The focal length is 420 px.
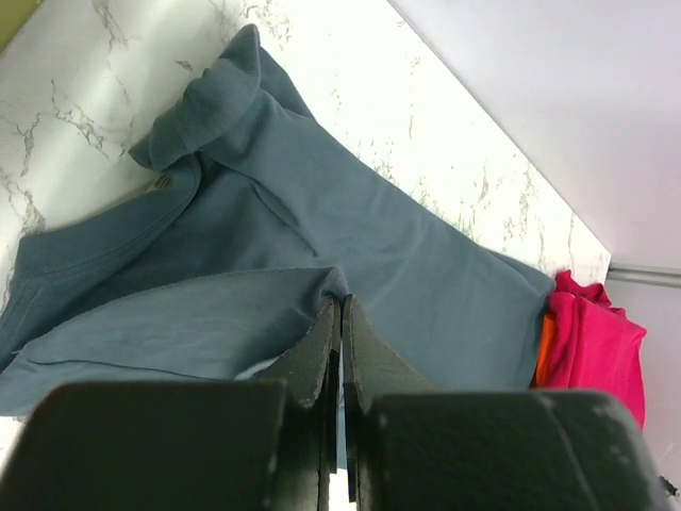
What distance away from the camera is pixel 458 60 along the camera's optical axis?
1.466ft

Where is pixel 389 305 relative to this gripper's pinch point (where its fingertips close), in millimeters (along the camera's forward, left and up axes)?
(287, -47, -31)

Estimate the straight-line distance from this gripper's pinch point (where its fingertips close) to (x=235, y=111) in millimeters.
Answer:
159

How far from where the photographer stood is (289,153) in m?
0.287

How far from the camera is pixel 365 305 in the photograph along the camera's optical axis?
0.397 metres

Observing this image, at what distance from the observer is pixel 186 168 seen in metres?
0.273

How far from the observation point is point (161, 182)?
0.273 m

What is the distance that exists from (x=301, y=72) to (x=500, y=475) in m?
0.363

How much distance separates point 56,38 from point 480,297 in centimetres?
48.8

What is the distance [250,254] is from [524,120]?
384 mm

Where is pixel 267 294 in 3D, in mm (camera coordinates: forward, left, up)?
(202, 38, -18)

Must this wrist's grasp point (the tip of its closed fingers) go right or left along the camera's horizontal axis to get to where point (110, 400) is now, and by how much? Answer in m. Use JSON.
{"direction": "left", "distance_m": 0.018}

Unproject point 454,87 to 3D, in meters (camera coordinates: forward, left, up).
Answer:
(0.470, -0.123, 0.192)

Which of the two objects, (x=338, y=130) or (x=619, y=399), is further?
(x=619, y=399)

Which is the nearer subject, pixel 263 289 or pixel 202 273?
pixel 263 289

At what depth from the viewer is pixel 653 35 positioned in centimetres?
33.8

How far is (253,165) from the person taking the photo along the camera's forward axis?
0.913ft

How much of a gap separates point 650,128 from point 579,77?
107mm

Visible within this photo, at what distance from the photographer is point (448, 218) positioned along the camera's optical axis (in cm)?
48.4

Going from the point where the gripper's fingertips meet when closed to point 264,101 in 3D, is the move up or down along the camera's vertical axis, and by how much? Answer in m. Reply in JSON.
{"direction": "up", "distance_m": 0.117}

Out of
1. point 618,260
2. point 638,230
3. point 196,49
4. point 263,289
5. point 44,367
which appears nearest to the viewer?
point 263,289

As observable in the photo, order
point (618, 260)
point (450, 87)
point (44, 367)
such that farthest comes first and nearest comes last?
1. point (618, 260)
2. point (450, 87)
3. point (44, 367)

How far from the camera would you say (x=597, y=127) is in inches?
18.41

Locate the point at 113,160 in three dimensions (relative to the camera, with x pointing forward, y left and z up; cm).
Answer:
(26.7, 15.1, 6.3)

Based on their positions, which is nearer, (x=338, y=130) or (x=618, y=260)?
(x=338, y=130)

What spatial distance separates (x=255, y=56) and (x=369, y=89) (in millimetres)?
157

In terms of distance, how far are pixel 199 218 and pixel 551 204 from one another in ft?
1.789
